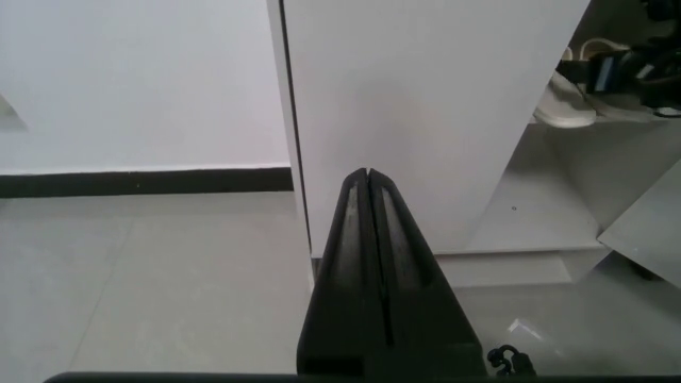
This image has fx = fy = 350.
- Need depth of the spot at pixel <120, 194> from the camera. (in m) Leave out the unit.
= 0.700
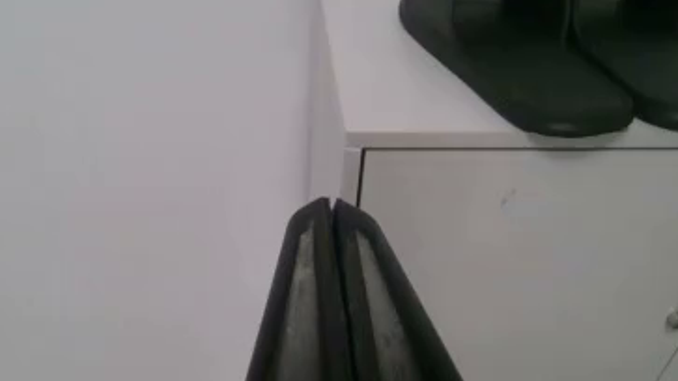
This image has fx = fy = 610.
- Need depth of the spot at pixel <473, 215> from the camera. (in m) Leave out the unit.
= 0.337
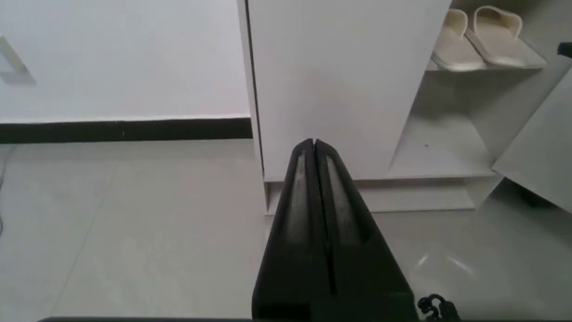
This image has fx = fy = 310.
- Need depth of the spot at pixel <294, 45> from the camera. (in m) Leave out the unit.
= 0.365
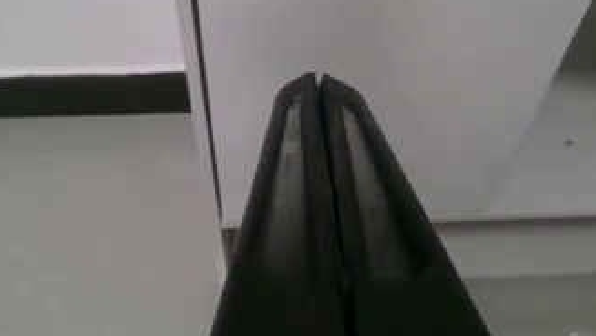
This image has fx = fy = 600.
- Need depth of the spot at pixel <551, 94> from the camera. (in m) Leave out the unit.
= 0.590
